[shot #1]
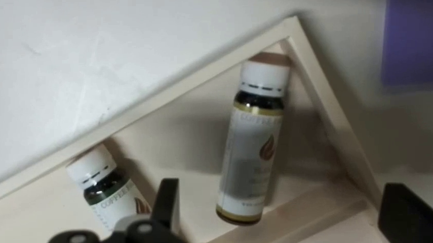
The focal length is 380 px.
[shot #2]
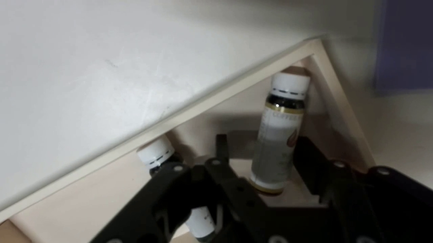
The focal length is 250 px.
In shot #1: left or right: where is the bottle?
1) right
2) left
2
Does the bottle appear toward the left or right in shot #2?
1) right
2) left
1
